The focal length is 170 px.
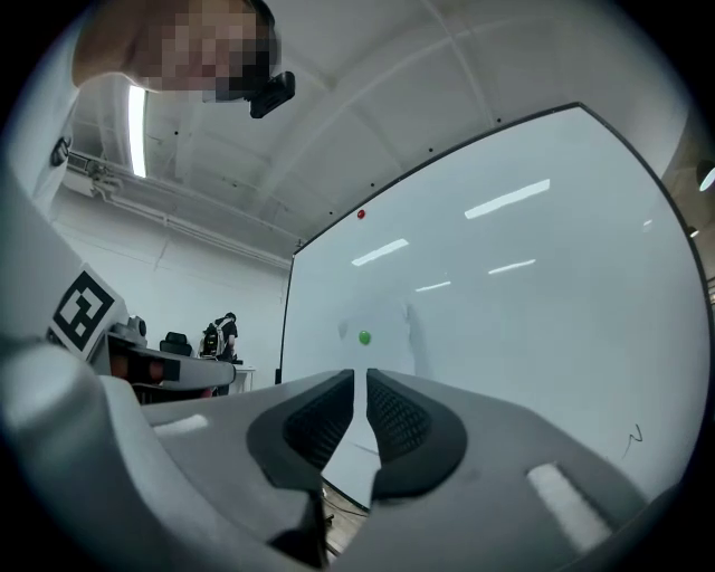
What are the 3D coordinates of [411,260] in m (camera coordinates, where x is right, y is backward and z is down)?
(0.112, -0.342, -0.049)

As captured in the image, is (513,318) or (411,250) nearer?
(513,318)

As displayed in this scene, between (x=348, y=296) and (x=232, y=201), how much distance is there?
12.102 ft

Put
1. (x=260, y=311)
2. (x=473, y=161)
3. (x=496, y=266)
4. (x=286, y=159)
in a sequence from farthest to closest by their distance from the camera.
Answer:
(x=260, y=311), (x=286, y=159), (x=473, y=161), (x=496, y=266)

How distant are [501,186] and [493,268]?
0.167 m

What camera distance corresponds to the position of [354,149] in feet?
6.954

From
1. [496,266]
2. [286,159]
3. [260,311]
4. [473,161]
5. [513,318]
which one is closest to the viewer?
[513,318]

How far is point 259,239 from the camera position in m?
3.004

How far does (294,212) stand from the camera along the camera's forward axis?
3.210 metres

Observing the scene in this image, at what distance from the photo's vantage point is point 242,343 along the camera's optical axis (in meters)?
2.601

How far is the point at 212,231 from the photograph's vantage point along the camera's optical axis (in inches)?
93.41

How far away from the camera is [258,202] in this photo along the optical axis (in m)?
2.832

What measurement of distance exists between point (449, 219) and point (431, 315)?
7.57 inches

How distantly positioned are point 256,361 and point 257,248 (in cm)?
212.0

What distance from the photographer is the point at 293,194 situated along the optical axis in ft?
9.231

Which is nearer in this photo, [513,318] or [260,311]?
[513,318]

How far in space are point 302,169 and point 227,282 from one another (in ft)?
7.798

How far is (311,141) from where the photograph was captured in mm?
1943

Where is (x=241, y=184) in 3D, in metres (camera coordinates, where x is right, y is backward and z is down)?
(-2.083, -2.425, -1.784)

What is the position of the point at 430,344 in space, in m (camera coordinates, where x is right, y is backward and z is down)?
(0.126, -0.271, 0.105)

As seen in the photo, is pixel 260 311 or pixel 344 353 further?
pixel 260 311

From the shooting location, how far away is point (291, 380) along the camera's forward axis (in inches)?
22.61

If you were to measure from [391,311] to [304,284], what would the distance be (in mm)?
429
